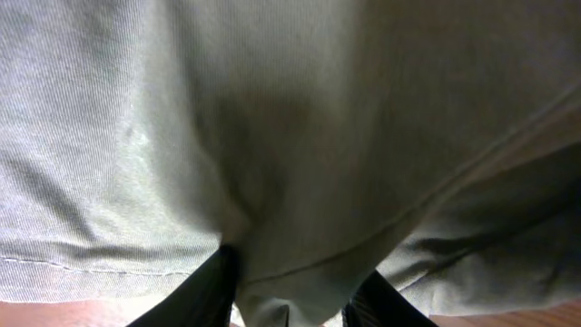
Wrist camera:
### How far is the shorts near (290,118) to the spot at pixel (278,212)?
Just about 3.3 centimeters.

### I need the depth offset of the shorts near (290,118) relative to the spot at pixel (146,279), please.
Roughly -2.6 centimeters.

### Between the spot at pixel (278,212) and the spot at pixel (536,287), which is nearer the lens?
It's the spot at pixel (278,212).

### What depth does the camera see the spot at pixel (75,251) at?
Its depth is about 11.5 centimeters.

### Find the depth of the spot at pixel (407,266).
Roughly 12.2 centimeters from the viewpoint.

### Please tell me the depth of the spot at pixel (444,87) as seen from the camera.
The depth is 9.0 centimeters.

